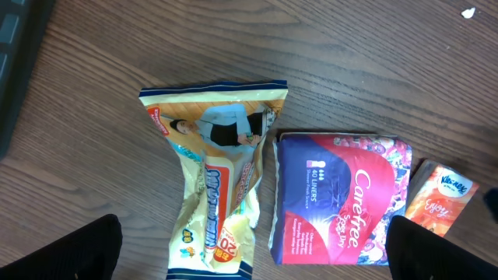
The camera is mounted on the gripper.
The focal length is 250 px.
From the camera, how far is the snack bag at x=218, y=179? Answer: approx. 21.0 cm
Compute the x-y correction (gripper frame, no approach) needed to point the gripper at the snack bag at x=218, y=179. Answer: 2.6 cm left, then 4.9 cm down
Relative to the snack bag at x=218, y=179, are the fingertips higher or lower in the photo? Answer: lower
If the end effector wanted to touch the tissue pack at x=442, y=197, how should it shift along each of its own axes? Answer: 20.0 cm right, then 9.5 cm down, then 13.7 cm forward
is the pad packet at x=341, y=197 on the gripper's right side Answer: yes
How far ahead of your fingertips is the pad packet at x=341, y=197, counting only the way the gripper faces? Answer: approx. 11.4 cm
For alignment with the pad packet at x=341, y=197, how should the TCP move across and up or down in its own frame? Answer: 8.5 cm right, then 7.6 cm down
